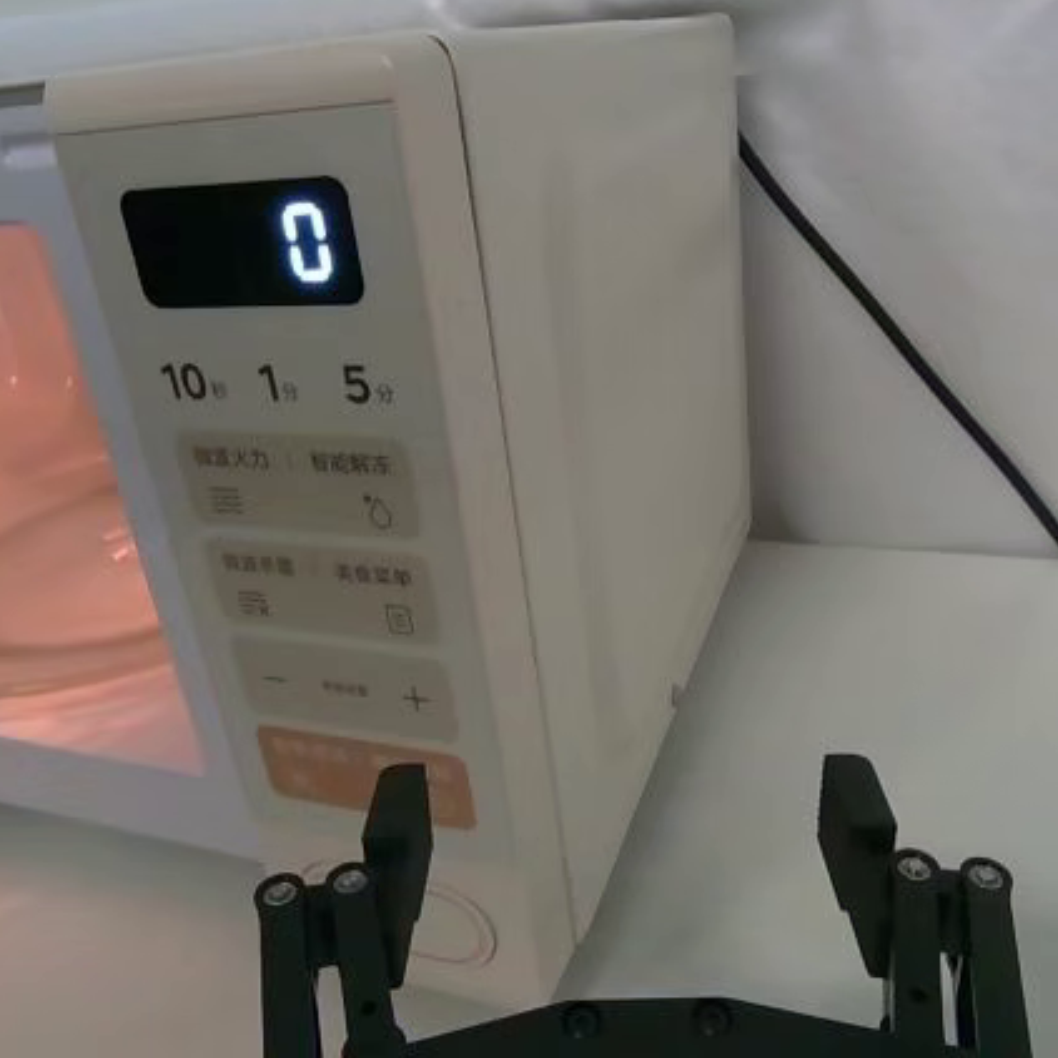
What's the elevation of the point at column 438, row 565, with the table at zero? 5.9 in
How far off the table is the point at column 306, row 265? 8.4 in
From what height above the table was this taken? 9.6 in
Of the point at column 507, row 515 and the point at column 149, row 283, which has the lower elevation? The point at column 507, row 515
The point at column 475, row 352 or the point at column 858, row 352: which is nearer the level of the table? The point at column 858, row 352
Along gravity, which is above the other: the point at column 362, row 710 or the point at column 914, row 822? The point at column 362, row 710
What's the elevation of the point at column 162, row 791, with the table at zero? 2.1 in
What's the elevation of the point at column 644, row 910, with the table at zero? 0.0 in
